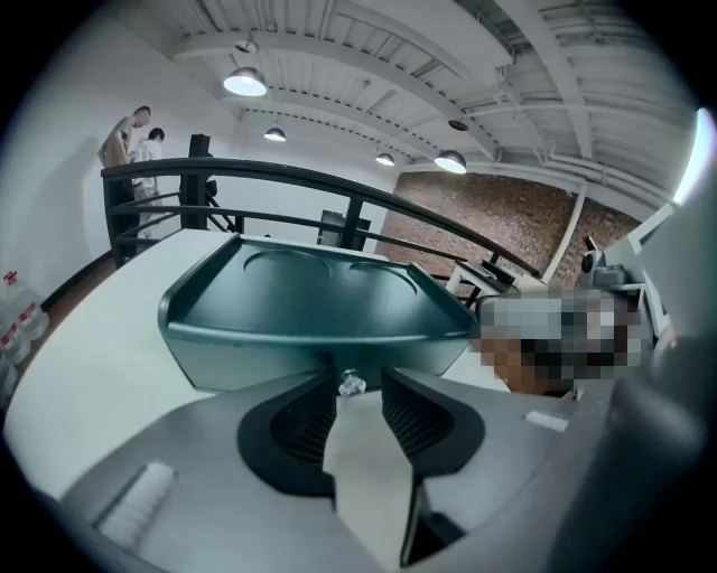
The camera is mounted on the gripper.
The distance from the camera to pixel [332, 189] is 71.8 cm.
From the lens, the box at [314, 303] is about 12.1 cm away.
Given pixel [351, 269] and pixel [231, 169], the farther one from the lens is pixel [231, 169].
